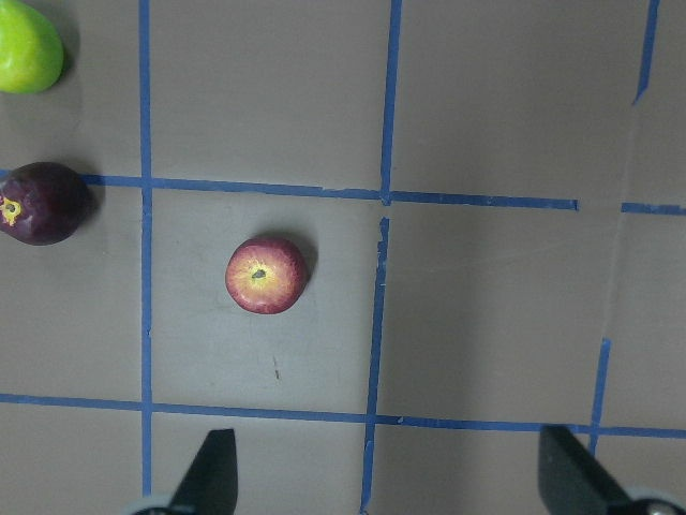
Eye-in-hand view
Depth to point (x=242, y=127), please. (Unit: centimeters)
around 48.9 cm

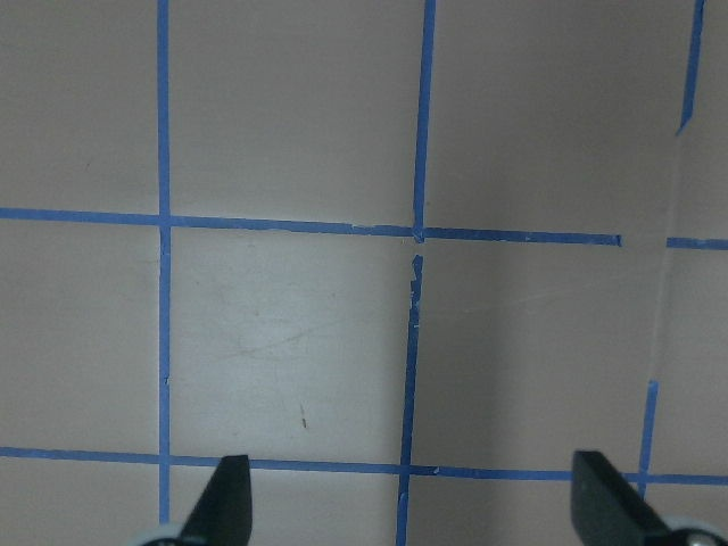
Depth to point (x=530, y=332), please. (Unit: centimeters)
around 51.2 cm

